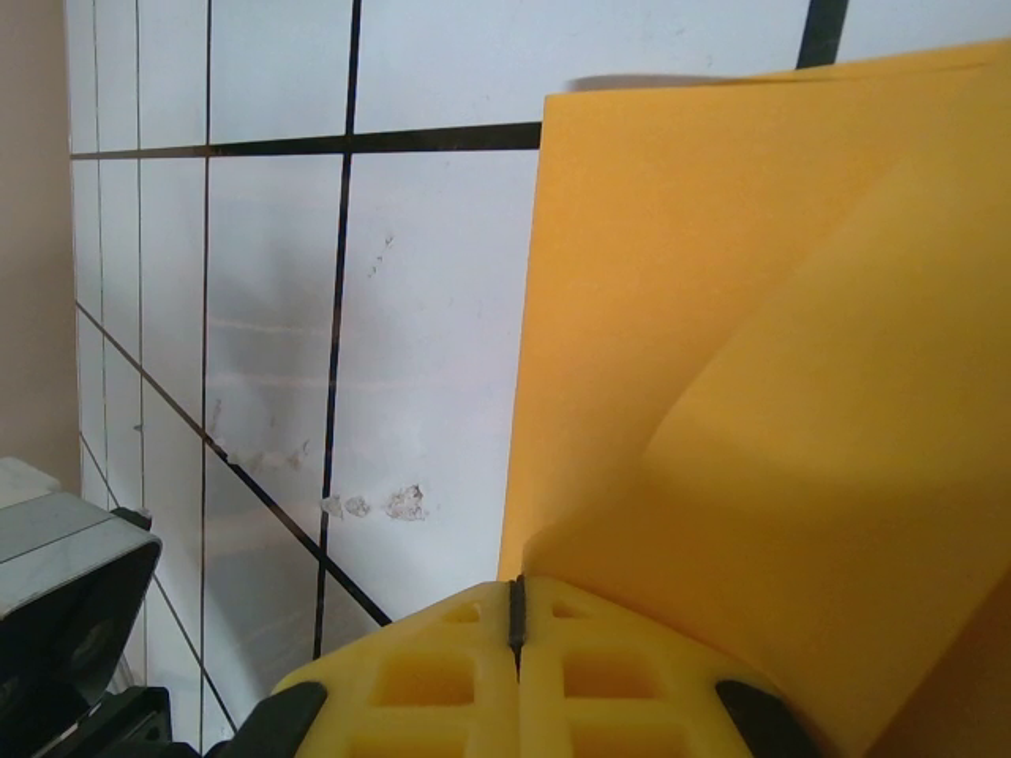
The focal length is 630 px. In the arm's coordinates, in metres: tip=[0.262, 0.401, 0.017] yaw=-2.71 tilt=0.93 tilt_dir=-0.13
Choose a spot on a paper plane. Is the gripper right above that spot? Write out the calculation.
Paper plane: at (759, 316)
Spot straight below the gripper: (536, 609)
Gap right in the image ≈ 0.037 m
Gap up in the image ≈ 0.041 m
Image right, in the arm's axes = (cos(yaw), sin(yaw)) = (cos(-2.71), sin(-2.71)) = (-0.908, -0.418)
Image up, in the arm's axes = (-sin(yaw), cos(yaw)) = (0.418, -0.908)
Move = gap right · image right + gap up · image up = 0.037 · (-0.908, -0.418) + 0.041 · (0.418, -0.908) = (-0.016, -0.053) m
Target = tip + move = (0.262, 0.401) + (-0.016, -0.053) = (0.246, 0.348) m
Distance to move = √((-0.016)² + (-0.053)²) = 0.055 m
Lined up (within 0.02 m)? 0.055 ≥ 0.02, so no
